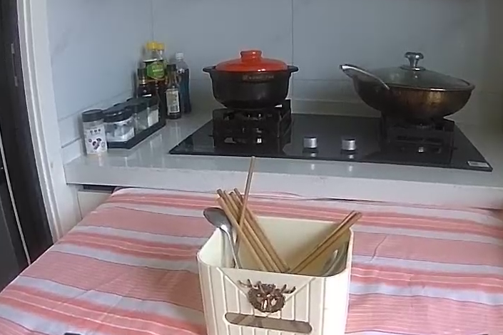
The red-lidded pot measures 20.3 cm across.
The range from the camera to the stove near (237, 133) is 111.4 cm.
